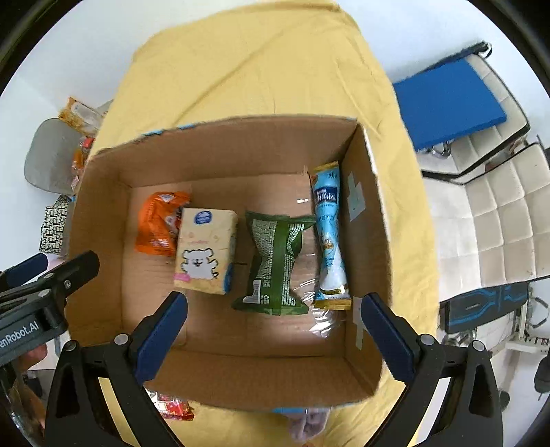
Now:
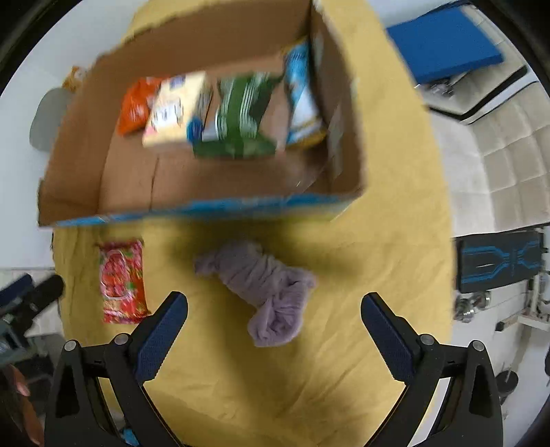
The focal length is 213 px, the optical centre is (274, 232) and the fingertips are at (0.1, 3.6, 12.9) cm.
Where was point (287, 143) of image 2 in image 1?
[315, 300]
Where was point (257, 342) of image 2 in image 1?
[296, 440]
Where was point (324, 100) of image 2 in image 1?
[353, 269]
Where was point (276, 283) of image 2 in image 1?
[308, 412]
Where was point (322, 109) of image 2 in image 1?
[350, 278]
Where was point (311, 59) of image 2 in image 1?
[342, 201]
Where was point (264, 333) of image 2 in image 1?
[301, 435]
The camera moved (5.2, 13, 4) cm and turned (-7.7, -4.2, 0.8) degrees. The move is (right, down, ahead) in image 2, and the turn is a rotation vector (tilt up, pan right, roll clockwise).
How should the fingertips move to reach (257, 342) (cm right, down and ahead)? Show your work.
Same point in image 1: (296, 440)
Lens distortion: too large to triangulate
Depth by eye ≈ 14.0 cm
Right of the camera ≈ -1.2 cm
Down from the camera ≈ 8.0 cm
Offset = (right, down, depth) - fingertips = (-1.2, 8.0, 14.0) - (0.1, 3.6, 12.9) = (-1.3, 4.4, 1.1) cm
Between the fingers? no
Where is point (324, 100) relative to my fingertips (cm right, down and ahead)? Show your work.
Same point in image 1: (353, 269)
Lens distortion: too large to triangulate
Depth by eye ≈ 16.6 cm
Right of the camera ≈ 4.7 cm
Down from the camera ≈ -12.4 cm
Offset = (right, down, depth) - fingertips = (4.7, -12.4, 16.6) - (0.1, 3.6, 12.9) = (4.6, -16.0, 3.7) cm
Between the fingers? no
